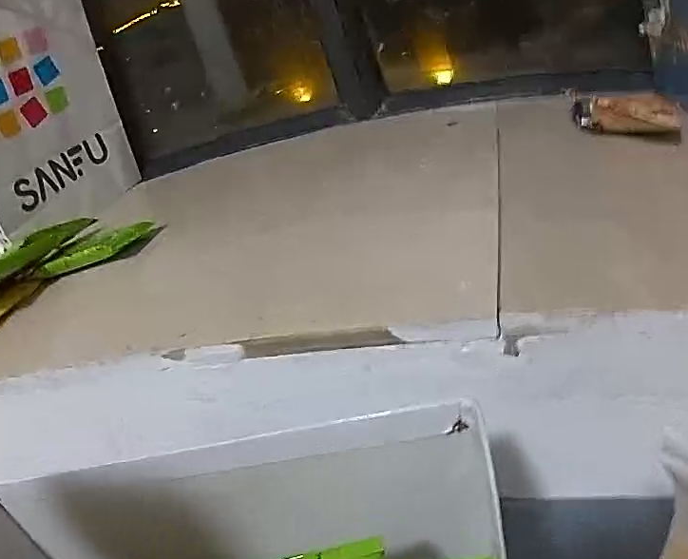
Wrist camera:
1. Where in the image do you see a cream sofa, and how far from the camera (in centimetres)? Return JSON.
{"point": null, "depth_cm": null}
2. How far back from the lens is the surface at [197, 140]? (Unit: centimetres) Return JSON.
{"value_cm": 89.0}
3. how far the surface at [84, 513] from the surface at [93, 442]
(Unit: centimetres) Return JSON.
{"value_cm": 11.7}
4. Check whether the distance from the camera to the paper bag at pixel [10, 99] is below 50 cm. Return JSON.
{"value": false}
